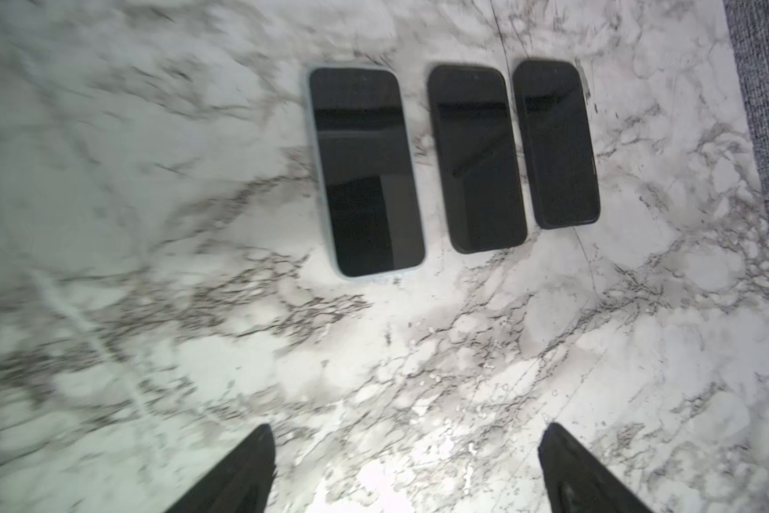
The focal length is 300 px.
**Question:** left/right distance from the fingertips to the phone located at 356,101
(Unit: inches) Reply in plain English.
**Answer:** Laterally, the phone located at 356,101 lies away from the gripper tips by 1.3 inches left.

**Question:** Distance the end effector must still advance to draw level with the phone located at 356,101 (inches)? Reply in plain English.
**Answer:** The along-axis distance from the fingertips to the phone located at 356,101 works out to 7.8 inches.

